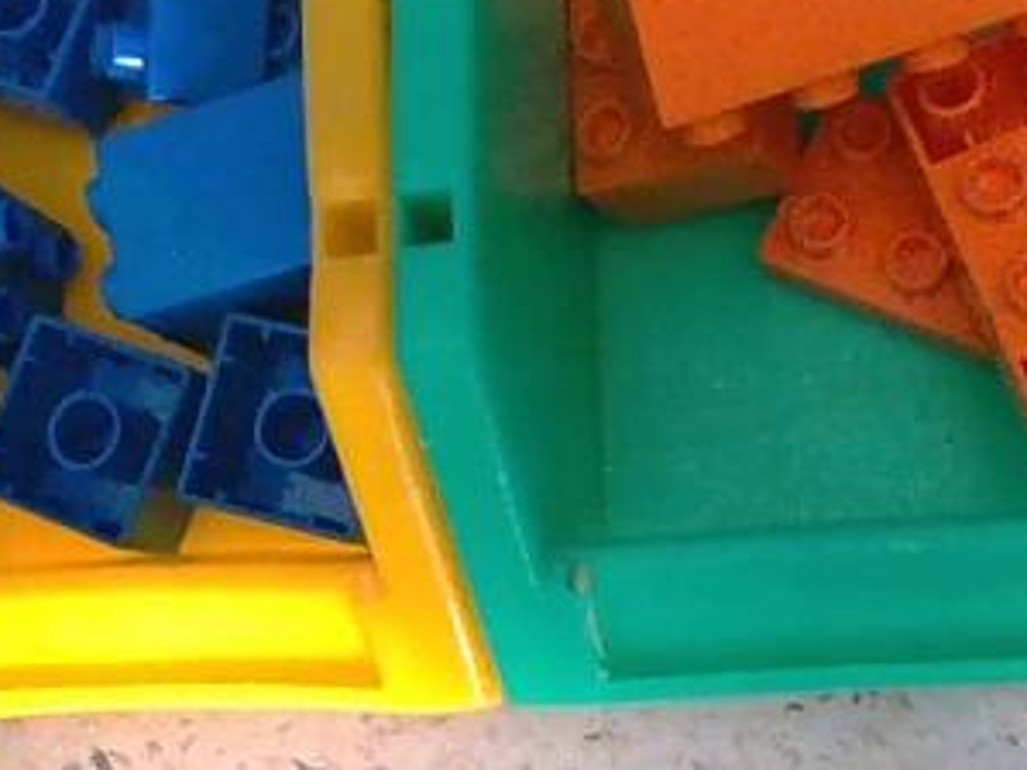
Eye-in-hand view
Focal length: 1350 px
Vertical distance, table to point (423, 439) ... 7.2 cm
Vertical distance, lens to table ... 22.2 cm
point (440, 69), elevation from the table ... 8.0 cm
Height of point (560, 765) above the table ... 0.0 cm
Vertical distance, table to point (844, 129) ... 1.7 cm
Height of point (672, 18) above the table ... 6.7 cm
